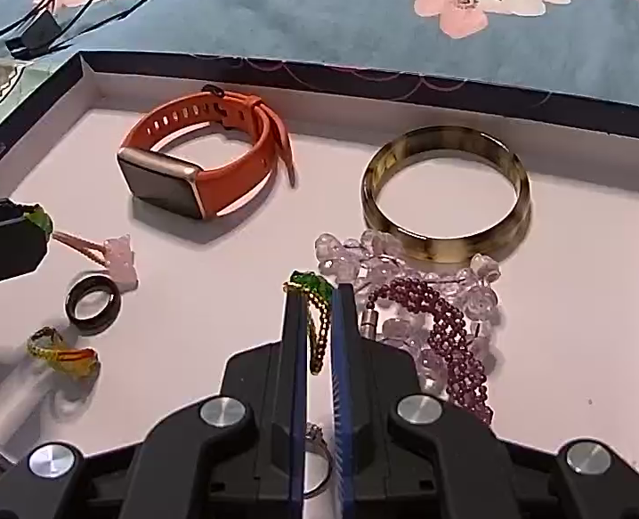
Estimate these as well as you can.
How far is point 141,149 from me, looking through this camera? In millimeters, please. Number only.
206
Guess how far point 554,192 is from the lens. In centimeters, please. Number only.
18.9
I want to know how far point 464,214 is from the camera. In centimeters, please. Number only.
18.9
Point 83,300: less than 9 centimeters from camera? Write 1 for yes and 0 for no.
0
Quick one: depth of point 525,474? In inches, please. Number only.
3.0
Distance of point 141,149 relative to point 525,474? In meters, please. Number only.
0.182
